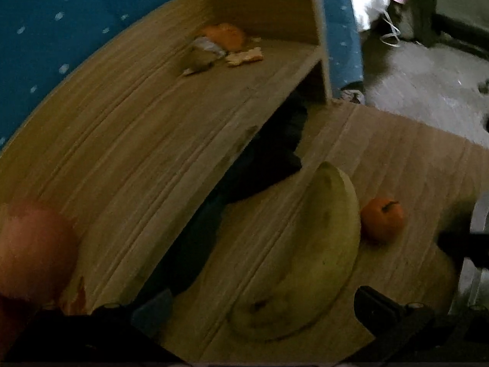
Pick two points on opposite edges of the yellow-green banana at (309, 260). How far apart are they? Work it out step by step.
Actual span ≈ 11.5 cm
Edges: (260, 341), (354, 188)
Span in pixels = sqrt((354 - 260)^2 + (341 - 188)^2) = 180 px
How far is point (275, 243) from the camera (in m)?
0.204
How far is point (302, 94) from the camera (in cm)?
26.4
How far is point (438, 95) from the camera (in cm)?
119.3
